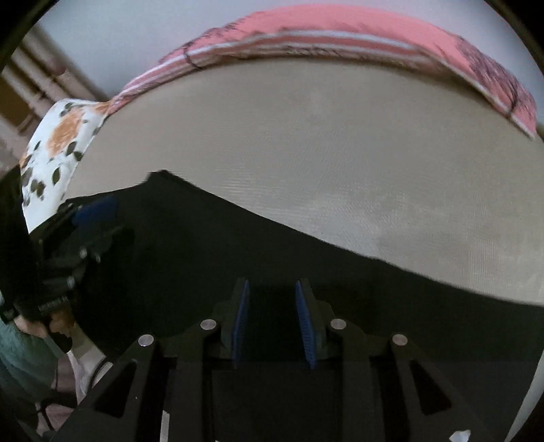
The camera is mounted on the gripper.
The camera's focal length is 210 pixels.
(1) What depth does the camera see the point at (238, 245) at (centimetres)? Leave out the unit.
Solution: 16.9
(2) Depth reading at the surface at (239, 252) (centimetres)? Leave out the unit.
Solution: 16.6
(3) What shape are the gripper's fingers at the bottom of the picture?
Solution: They are long, narrow and straight-sided, with slim upright tips.
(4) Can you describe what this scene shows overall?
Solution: A dark piece of fabric lies spread over a plain, pale greyish-beige surface, with a pink striped and patterned cloth along the far edge. Black gripper fingers reach in from the bottom of the view. On the left, a hand is holding another black device near the dark fabric.
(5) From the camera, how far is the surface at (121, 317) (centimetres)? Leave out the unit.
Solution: 16.7
